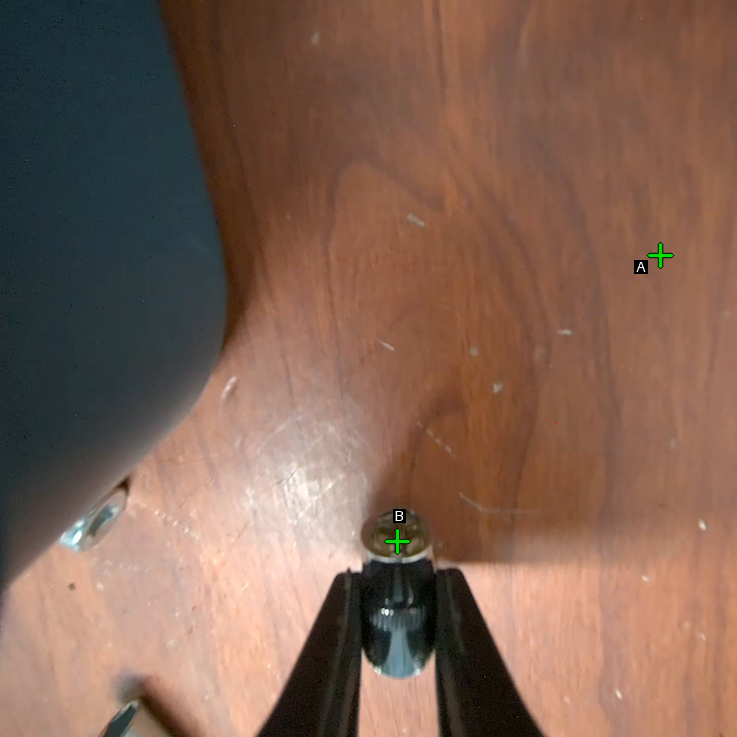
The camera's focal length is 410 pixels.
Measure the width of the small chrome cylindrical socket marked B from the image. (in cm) 1.5 centimetres
